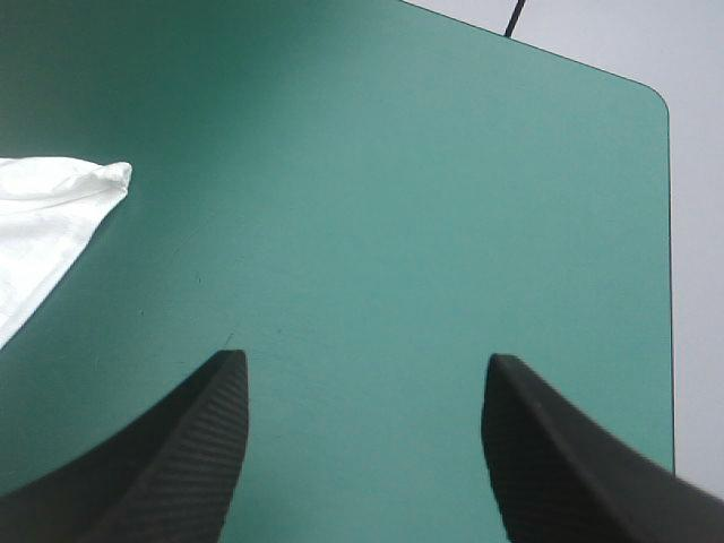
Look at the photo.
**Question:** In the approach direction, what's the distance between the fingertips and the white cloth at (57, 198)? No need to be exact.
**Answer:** The white cloth at (57, 198): 32 cm.

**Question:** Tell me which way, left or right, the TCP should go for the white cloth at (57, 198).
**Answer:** My answer: left.

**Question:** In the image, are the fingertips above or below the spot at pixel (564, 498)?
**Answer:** The fingertips appear above the spot at pixel (564, 498) in the image.

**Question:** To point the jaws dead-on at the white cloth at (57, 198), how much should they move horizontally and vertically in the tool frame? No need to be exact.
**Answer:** It's 24 cm left and 5 cm down in the gripper's frame.

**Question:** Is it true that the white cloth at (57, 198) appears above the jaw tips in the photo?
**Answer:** Yes.

